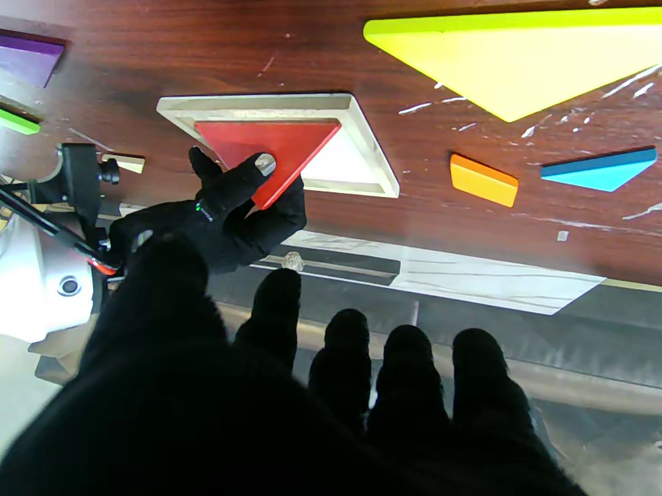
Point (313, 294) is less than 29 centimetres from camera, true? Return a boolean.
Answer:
false
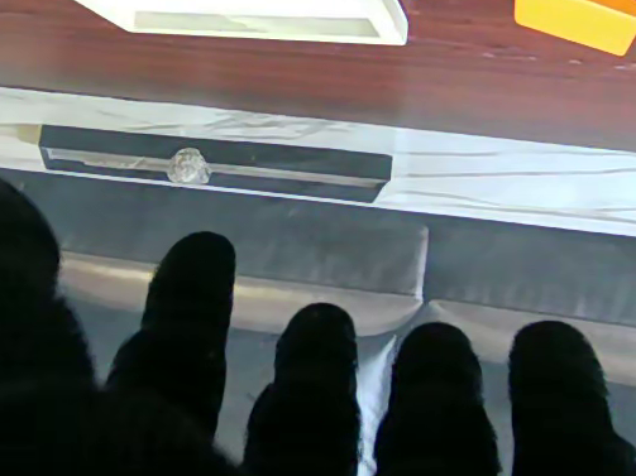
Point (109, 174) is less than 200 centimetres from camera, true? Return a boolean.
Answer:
true
